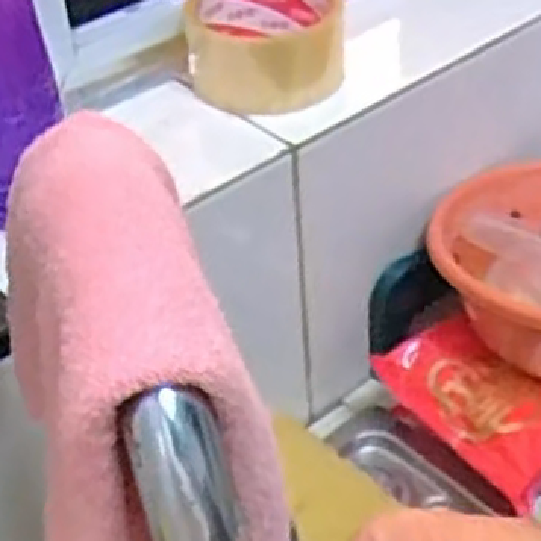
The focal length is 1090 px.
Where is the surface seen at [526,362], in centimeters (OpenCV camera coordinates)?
(14.7, 5.3, 62.9)

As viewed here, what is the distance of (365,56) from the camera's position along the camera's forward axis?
0.754 meters

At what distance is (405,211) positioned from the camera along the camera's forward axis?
2.381ft

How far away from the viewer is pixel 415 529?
0.295 metres

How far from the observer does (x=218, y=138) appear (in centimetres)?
60.8

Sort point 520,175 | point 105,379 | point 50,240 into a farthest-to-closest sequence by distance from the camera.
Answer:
1. point 520,175
2. point 50,240
3. point 105,379

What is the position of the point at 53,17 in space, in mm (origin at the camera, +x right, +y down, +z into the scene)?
(-118, -138, 589)

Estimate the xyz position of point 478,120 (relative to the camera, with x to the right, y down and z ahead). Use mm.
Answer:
(136, -98, 706)

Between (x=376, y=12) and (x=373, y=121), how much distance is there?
0.477 ft

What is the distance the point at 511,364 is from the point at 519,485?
0.228 ft

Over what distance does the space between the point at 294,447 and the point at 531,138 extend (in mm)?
293

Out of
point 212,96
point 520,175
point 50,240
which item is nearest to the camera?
point 50,240

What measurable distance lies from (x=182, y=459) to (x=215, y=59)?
1.155 feet

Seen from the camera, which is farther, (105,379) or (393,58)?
(393,58)

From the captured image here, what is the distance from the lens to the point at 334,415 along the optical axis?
2.318 ft

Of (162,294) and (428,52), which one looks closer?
(162,294)

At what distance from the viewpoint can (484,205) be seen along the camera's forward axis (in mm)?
694

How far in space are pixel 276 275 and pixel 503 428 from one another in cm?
21.2

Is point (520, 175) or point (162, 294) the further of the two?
point (520, 175)

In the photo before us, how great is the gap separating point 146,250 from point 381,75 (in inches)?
19.87

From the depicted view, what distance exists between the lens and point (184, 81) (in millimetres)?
631

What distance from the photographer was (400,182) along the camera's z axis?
70.0 cm

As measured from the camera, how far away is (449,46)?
753 mm
